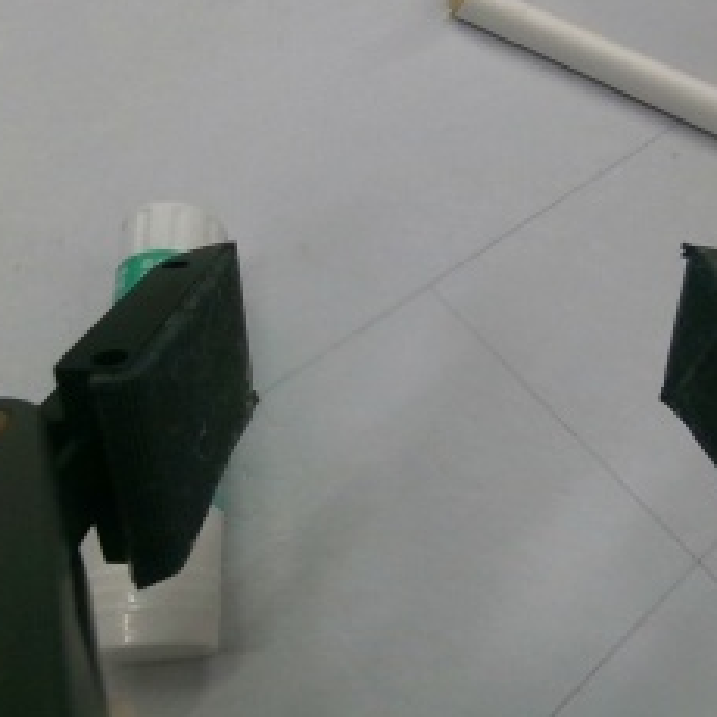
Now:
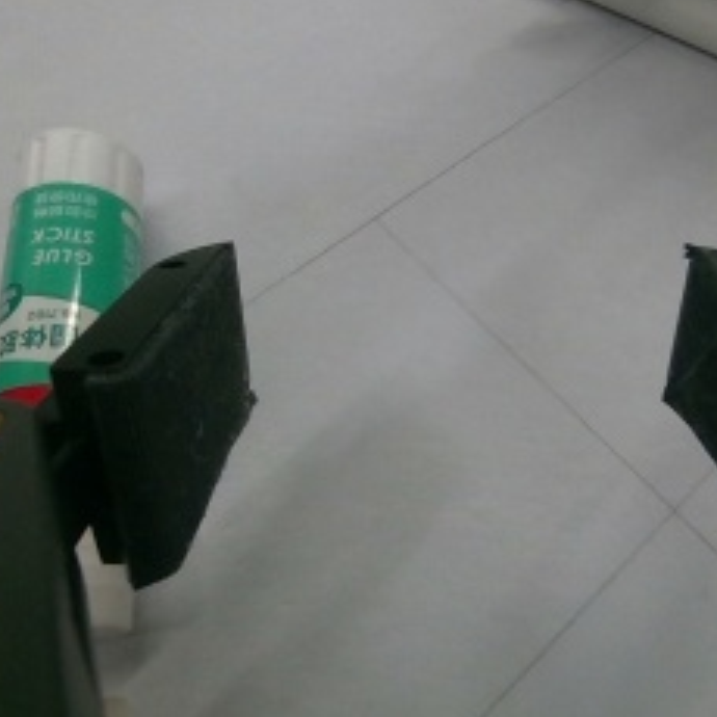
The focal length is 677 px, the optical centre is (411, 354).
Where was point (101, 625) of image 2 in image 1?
[183, 643]
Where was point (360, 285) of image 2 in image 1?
[415, 345]
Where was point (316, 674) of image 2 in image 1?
[375, 698]
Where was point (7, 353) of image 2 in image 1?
hidden
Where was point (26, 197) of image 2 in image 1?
[132, 262]
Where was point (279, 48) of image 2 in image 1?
[342, 127]
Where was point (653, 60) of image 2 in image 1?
[679, 148]
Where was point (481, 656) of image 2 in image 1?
[523, 688]
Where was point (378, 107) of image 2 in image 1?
[432, 183]
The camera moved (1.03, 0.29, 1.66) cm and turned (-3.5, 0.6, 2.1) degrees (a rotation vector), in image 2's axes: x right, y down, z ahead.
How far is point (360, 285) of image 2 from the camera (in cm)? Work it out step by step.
Match in image 1: (415, 345)
Lens distortion: small
Without the rotation = (415, 345) rotated by (3.5, -0.6, -2.1) degrees = (407, 304)
Parallax in x = 407 - 360 = 47 px
Pixels from centre = 407 - 411 = -4 px
Depth = (focal length * move right - pixels from centre * move ahead) / parallax = (677 * 1.03 - (-4) * 1.66) / 47 = (697.31 - (-6.64)) / 47 = 703.95 / 47 = 15.0 cm
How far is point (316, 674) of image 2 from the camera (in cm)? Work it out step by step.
Match in image 1: (375, 698)
Lens distortion: small
Without the rotation = (375, 698) rotated by (3.5, -0.6, -2.1) degrees = (381, 649)
Parallax in x = 381 - 316 = 65 px
Pixels from centre = 381 - 411 = -30 px
Depth = (focal length * move right - pixels from centre * move ahead) / parallax = (677 * 1.03 - (-30) * 1.66) / 65 = (697.31 - (-49.8)) / 65 = 747.11 / 65 = 11.5 cm
